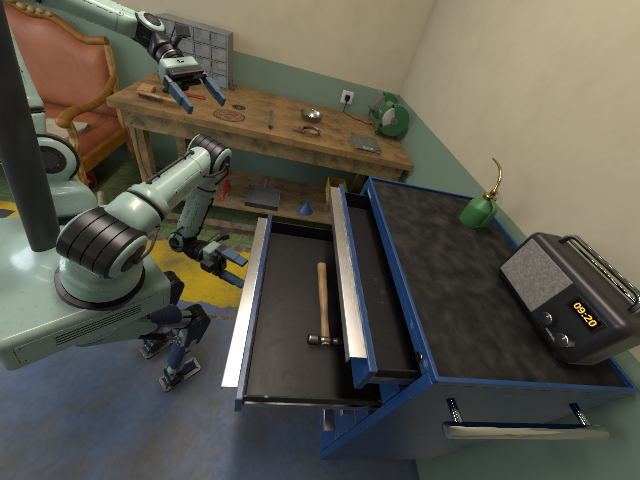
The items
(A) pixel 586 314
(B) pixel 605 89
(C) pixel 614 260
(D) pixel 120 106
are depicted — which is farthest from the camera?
(D) pixel 120 106

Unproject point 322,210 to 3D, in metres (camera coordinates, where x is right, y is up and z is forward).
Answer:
(0.020, 0.235, 2.083)

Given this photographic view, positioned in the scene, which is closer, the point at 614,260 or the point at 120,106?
the point at 614,260

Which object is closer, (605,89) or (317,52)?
(605,89)

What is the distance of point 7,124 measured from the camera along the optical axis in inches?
16.38

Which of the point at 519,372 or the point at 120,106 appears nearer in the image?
the point at 519,372

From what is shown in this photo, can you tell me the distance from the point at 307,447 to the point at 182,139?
2.158 m

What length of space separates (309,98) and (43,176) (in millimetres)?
1784

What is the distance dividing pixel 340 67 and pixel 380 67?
28.0cm

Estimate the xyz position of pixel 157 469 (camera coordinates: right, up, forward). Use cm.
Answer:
(-60.1, -84.9, 96.8)

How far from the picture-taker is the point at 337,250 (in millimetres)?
678

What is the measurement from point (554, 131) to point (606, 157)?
7.13 inches

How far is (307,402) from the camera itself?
2.019 feet

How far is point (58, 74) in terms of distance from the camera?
5.509 ft

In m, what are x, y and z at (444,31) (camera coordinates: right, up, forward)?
(0.699, 1.171, 1.469)

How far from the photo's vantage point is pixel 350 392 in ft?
2.246

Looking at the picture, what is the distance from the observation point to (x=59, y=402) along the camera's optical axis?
3.404 ft

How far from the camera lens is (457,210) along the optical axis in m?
0.923

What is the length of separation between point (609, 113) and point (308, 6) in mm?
1658

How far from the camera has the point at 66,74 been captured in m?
1.682

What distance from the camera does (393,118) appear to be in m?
1.675

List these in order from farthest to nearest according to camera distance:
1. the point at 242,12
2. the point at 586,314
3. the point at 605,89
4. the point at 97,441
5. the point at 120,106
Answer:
the point at 242,12, the point at 120,106, the point at 97,441, the point at 605,89, the point at 586,314

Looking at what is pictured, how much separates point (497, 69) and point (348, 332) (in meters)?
1.198
